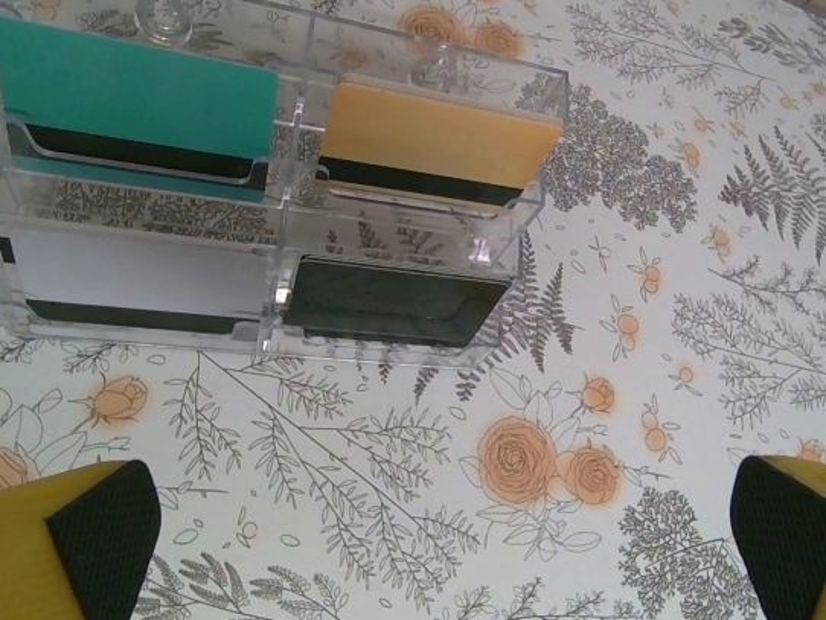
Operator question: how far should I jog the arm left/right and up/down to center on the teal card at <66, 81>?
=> Move the gripper 11.9 cm left and 4.4 cm up.
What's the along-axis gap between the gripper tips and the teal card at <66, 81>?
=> The teal card at <66, 81>: 12.4 cm.
